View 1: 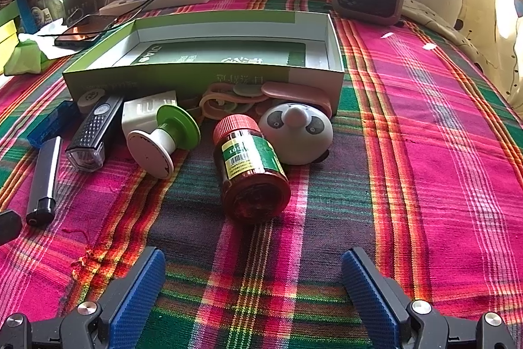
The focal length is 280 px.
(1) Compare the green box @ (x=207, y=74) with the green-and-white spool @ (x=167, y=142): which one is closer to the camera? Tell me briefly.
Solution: Should be the green-and-white spool.
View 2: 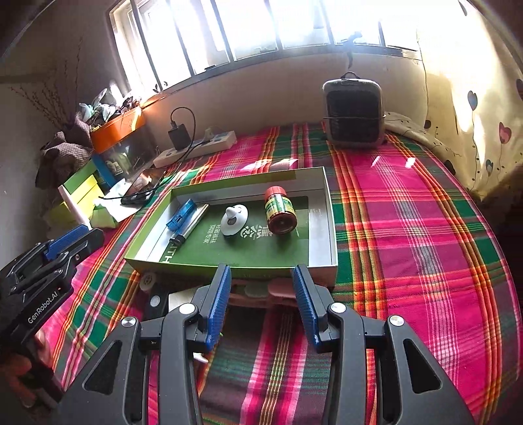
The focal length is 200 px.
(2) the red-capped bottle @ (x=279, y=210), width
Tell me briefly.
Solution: Just about 3.0 cm.
